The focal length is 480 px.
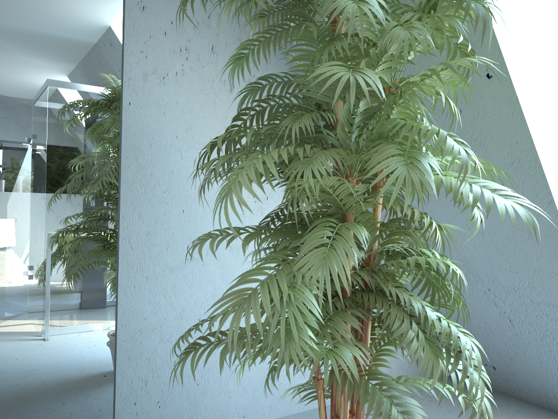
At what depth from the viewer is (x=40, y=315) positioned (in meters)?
1.93

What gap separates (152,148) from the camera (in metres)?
2.15

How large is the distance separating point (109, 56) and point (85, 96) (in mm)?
205

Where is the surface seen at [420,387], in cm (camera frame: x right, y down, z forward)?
(41, 51, 138)

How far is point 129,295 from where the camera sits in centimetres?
211

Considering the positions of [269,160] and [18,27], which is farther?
[18,27]

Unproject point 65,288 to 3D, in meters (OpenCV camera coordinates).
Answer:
(-0.88, 0.32, 1.98)

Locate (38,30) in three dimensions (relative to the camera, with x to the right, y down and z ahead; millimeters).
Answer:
(-950, -705, 1909)

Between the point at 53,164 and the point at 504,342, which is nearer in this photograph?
the point at 53,164

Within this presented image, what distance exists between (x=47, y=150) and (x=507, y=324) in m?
2.37

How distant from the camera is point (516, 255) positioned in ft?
7.24

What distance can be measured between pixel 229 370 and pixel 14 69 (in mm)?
1627

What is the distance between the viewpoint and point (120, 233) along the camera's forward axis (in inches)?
82.0

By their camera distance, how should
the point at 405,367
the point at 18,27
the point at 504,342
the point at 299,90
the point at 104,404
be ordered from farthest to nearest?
the point at 405,367, the point at 504,342, the point at 104,404, the point at 18,27, the point at 299,90

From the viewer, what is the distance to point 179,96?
222 centimetres

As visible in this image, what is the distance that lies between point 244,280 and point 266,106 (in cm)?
61

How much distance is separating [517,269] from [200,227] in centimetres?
150

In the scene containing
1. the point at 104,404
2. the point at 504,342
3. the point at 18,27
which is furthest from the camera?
the point at 504,342

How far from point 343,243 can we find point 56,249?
134 cm

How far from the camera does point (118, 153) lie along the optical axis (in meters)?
2.09

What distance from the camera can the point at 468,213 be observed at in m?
2.27

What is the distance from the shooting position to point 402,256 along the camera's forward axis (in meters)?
1.44

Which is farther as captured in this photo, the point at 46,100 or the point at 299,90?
the point at 46,100
